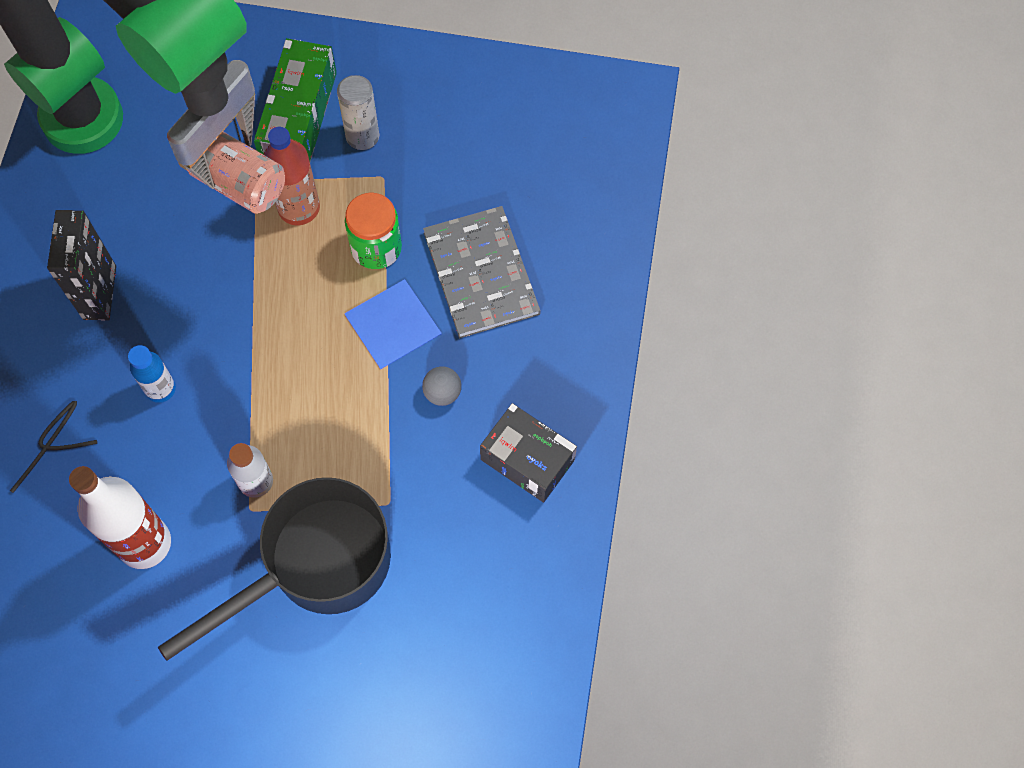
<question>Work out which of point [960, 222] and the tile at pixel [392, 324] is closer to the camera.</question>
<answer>the tile at pixel [392, 324]</answer>
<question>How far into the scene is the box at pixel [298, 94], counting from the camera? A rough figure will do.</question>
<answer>2.1 m</answer>
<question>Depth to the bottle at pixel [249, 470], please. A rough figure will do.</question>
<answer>1.8 m</answer>
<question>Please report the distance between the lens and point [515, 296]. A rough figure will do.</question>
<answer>2.0 m</answer>
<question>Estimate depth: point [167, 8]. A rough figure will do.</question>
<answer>1.4 m</answer>
